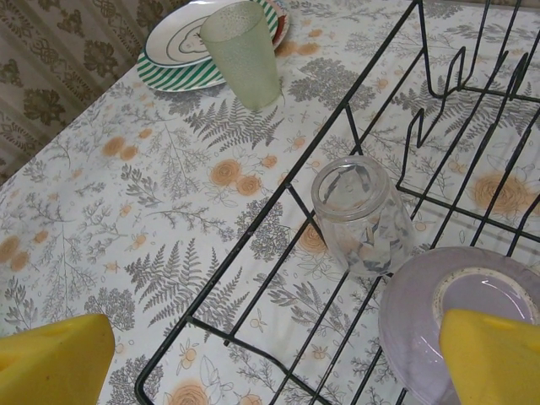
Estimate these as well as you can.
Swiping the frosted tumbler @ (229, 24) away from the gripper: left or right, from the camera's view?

Left

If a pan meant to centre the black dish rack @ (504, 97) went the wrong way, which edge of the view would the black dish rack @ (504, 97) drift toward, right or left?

Right

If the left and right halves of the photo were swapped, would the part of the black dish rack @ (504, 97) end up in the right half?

No

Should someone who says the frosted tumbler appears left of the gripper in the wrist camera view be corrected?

No

